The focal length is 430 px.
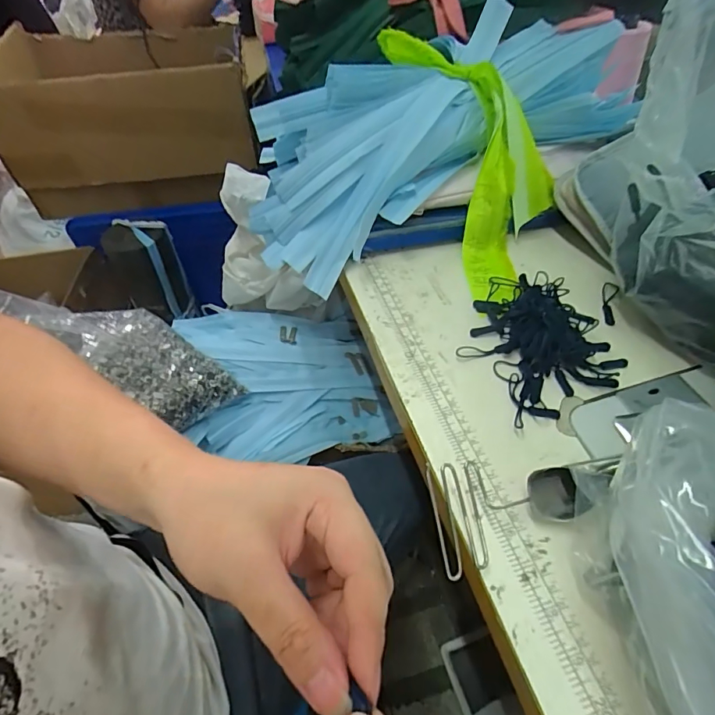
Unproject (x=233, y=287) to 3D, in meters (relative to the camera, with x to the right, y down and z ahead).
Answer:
(-0.192, -0.108, 0.671)

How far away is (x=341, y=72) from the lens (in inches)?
17.82

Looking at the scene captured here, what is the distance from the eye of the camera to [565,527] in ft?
1.000

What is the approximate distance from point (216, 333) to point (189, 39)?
0.799 metres

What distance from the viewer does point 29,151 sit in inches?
34.45

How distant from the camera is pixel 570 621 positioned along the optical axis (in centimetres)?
27.3

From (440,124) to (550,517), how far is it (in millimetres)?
421

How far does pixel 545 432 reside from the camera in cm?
35.6

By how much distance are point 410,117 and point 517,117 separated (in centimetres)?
13.7

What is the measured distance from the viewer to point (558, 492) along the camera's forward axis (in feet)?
1.008

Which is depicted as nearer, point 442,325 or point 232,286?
point 442,325

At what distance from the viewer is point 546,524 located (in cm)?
30.9

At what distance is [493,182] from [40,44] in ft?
3.814

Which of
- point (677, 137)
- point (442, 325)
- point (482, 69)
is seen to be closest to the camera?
point (677, 137)

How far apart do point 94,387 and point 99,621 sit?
13.5 cm

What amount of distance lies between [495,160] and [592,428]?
1.035 ft

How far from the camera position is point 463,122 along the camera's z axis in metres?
0.500

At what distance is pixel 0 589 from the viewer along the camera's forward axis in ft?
0.603

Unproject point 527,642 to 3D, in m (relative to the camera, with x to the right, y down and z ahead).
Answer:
(0.104, 0.175, 0.266)

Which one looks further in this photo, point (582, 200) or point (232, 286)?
point (232, 286)

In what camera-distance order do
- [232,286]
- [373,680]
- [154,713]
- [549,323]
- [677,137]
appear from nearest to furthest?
1. [373,680]
2. [154,713]
3. [677,137]
4. [549,323]
5. [232,286]

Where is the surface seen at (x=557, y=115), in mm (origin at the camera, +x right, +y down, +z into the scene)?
(236, -286, 512)

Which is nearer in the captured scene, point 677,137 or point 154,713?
point 154,713
